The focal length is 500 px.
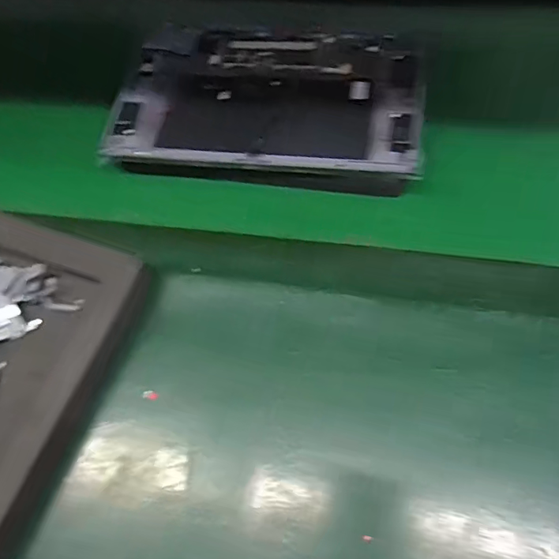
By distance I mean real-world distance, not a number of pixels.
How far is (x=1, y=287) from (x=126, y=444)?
0.496 feet

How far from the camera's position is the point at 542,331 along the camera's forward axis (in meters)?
0.330

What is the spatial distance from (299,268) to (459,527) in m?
0.194

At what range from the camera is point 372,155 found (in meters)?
0.386

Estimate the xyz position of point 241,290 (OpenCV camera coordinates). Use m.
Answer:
(-0.028, 0.008, 0.363)

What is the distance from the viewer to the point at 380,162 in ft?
1.252

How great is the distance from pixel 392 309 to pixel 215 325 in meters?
0.125

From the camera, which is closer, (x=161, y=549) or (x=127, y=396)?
(x=161, y=549)

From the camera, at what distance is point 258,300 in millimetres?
358

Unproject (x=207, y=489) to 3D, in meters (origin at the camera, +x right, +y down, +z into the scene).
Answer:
(-0.045, 0.131, 0.308)

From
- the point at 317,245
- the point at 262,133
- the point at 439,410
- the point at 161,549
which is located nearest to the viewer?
the point at 161,549

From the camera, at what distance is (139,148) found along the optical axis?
1.347ft

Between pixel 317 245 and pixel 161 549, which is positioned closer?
pixel 161 549

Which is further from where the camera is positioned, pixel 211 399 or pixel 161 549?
pixel 211 399

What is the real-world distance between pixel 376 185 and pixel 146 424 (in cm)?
24.4

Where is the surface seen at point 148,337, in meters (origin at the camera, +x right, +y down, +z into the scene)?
(-0.094, 0.042, 0.356)

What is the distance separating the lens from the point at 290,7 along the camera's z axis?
0.642m

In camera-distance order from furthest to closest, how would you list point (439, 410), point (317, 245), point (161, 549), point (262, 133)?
1. point (262, 133)
2. point (317, 245)
3. point (439, 410)
4. point (161, 549)

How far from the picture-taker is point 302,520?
30.5cm

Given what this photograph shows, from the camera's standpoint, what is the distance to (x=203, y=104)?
1.431 ft

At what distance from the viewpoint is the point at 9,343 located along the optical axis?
353 millimetres

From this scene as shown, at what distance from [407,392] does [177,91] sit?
0.321 metres

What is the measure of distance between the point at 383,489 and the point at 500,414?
87mm
